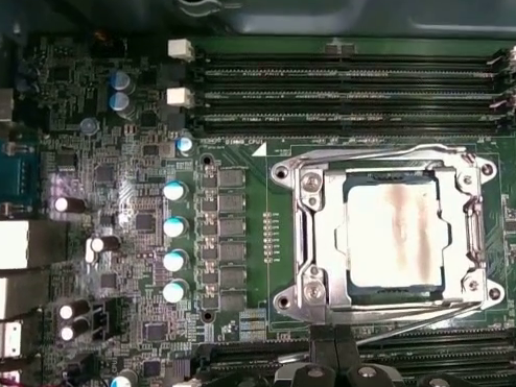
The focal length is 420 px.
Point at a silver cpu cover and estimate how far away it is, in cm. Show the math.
Position in the image: (390, 231)
Edges: (295, 238), (483, 229)
Span in pixels = √((483 − 295)² + (238 − 229)²) = 188 px
Actual span ≈ 8.3 cm
Depth = focal length × actual span / span in pixels = 420 × 8.3 / 188 = 18.5 cm
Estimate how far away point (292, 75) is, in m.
0.184
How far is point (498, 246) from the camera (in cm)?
18.7
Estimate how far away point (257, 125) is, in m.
0.179
